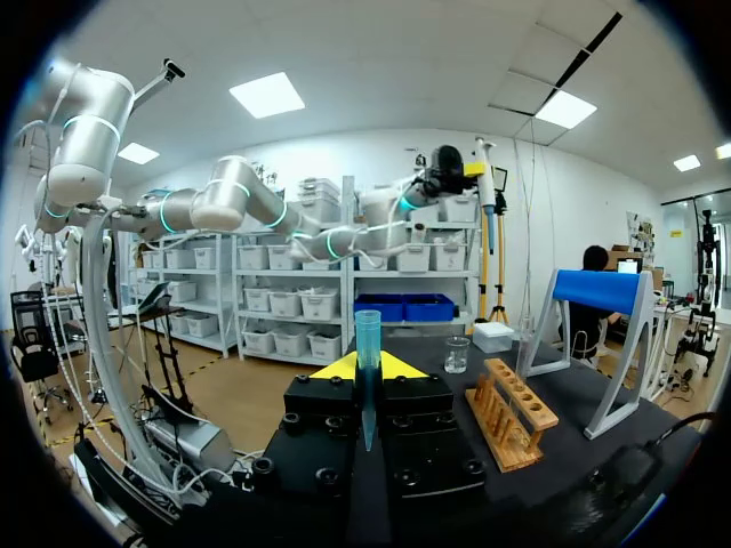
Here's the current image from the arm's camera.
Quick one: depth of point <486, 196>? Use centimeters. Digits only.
38.5

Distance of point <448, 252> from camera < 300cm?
yes

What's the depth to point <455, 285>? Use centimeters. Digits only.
248.7

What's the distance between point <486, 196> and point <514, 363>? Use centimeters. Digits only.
47.3

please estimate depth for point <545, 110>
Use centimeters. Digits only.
159.9

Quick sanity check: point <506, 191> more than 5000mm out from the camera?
no

